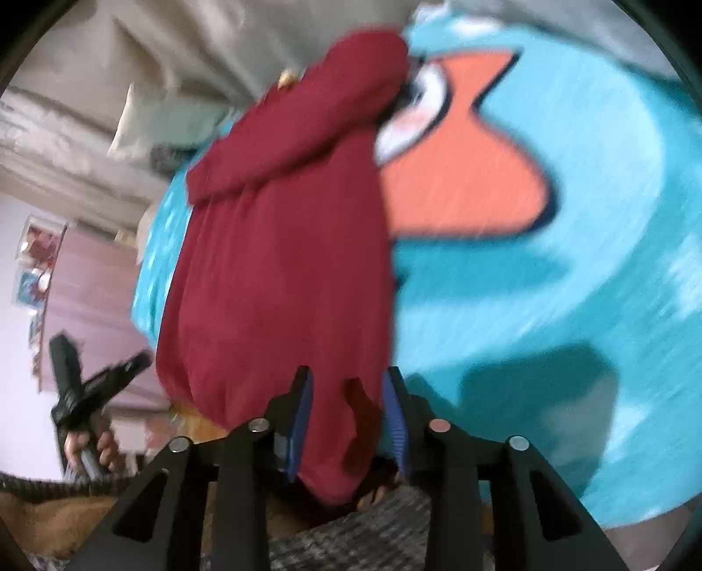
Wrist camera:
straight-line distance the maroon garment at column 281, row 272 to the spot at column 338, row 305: 66 mm
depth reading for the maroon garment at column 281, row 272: 205 mm
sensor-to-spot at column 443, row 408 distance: 120 mm
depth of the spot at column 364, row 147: 188 mm
